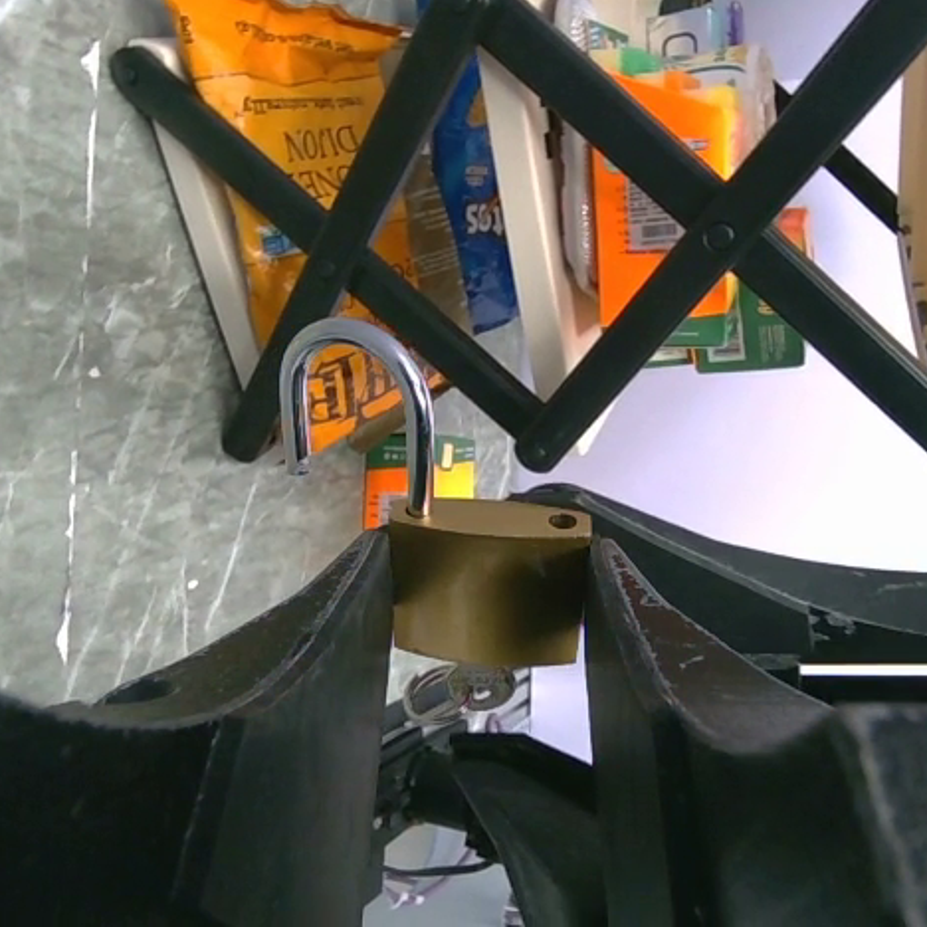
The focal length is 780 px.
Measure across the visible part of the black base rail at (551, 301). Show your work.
True size ≈ 20.6 cm
Edge pixels: (551, 26), (551, 466)
Size in pixels = 466 - 26 = 440 px
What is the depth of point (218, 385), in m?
0.492
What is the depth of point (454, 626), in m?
0.147
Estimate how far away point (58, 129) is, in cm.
38.7
